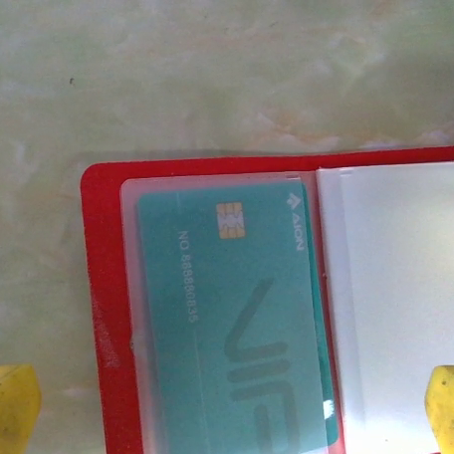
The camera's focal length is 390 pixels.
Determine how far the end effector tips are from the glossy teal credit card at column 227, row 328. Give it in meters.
0.025 m

